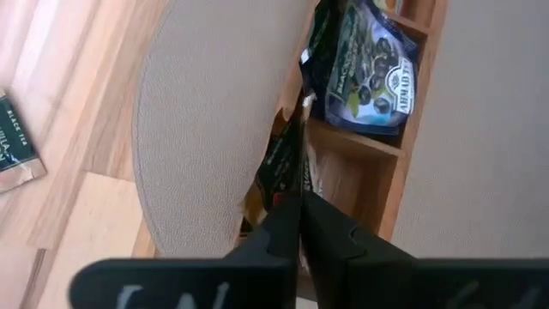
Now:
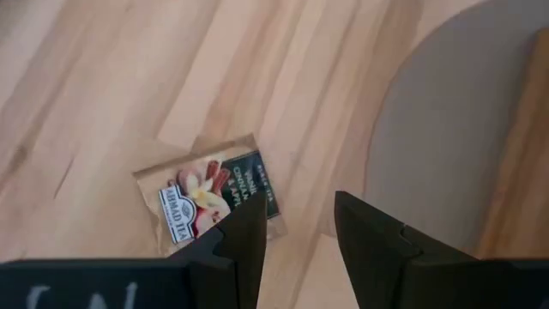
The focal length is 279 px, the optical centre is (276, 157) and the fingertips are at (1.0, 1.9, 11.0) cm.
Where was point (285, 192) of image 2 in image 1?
[43, 134]
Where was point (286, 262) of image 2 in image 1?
[49, 201]
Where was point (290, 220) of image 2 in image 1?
[51, 160]
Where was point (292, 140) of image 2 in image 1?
[50, 83]
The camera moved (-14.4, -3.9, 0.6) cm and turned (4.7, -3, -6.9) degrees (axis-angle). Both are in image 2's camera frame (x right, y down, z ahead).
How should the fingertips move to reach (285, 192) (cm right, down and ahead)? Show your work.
In image 1: (43, 134)
Lens distortion: small
Corrected for the turn = (43, 134) rotated by (-4.7, 3, 6.9) degrees = (71, 132)
Disparity in x = 71 - 285 = -214 px
Pixels from centre = 71 - 276 = -205 px
Depth = (focal length * move right - pixels from centre * move ahead) / disparity = (279 * (-14.4) - (-205) * 0.6) / (-214) = (-4017.6 - (-123)) / (-214) = -3894.6 / (-214) = 18.2 cm
Right of the camera = (x - centre x) * depth / focal length = (285 - 276) * 18.2 / 279 = 0.6 cm
Down from the camera = (y - centre y) * depth / focal length = (192 - 157) * 18.2 / 279 = 2.3 cm
From the fingertips = (right, down, depth) - fingertips = (0.6, 2.3, 18.2) - (1.0, 1.9, 11.0) = (-0.4, 0.4, 7.2) cm
Between the fingers? no
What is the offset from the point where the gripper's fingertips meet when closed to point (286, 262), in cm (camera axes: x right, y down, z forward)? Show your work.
In image 1: (49, 201)
Lens distortion: small
Corrected for the turn = (49, 201) rotated by (-4.7, 3, 6.9) degrees = (65, 196)
Disparity in x = 65 - 286 = -221 px
Pixels from centre = 65 - 276 = -211 px
Depth = (focal length * move right - pixels from centre * move ahead) / disparity = (279 * (-14.4) - (-211) * 0.6) / (-221) = (-4017.6 - (-126.6)) / (-221) = -3891 / (-221) = 17.6 cm
Right of the camera = (x - centre x) * depth / focal length = (286 - 276) * 17.6 / 279 = 0.6 cm
Down from the camera = (y - centre y) * depth / focal length = (262 - 157) * 17.6 / 279 = 6.6 cm
From the fingertips = (right, down, depth) - fingertips = (0.6, 6.6, 17.6) - (1.0, 1.9, 11.0) = (-0.4, 4.7, 6.6) cm
Between the fingers? no
